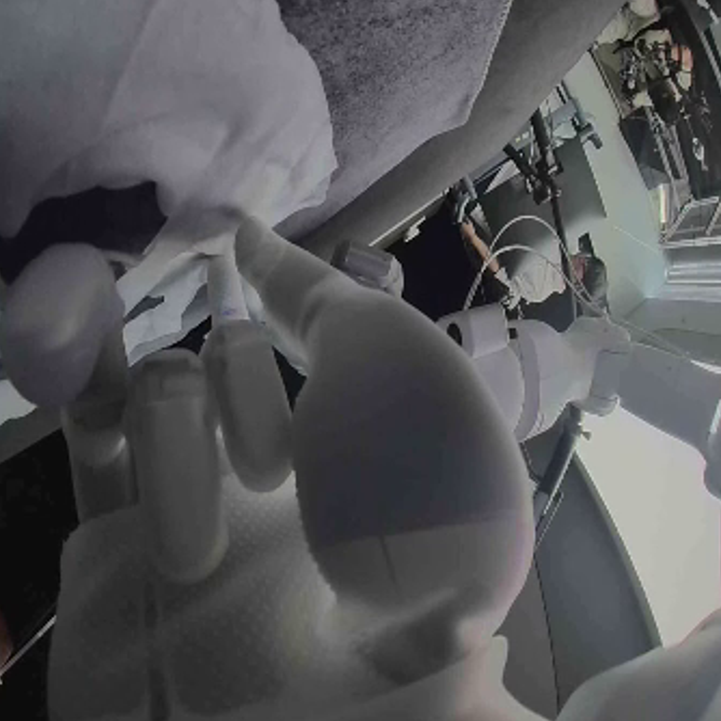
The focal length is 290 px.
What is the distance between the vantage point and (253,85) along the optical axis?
0.184 feet

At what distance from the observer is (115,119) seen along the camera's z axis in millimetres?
36

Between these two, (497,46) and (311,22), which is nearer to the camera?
(311,22)

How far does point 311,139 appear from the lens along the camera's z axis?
9.9 centimetres

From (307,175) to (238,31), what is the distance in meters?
0.084

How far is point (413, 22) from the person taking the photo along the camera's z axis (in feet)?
0.223

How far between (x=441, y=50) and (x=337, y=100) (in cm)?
4.8

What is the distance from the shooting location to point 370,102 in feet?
0.331

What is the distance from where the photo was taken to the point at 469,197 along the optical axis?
1013mm

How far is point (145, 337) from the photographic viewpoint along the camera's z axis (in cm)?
16.3

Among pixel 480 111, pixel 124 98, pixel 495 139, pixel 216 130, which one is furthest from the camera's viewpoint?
pixel 495 139

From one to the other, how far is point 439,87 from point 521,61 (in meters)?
0.094

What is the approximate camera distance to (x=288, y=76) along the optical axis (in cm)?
6.1

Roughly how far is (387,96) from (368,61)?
3.0cm

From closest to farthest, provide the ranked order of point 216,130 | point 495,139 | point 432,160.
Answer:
point 216,130, point 432,160, point 495,139

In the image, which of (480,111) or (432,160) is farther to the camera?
(432,160)

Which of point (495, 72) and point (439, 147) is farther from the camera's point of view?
point (439, 147)

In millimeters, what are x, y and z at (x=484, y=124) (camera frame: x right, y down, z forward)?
(132, -181, 241)

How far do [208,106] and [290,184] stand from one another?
7.2cm

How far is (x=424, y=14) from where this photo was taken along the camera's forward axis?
0.216 feet

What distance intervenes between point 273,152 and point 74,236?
7.1 cm

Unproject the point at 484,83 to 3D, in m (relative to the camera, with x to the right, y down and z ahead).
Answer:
(0.091, -0.143, 0.153)

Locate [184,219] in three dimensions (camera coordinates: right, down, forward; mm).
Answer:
(-63, -41, 87)
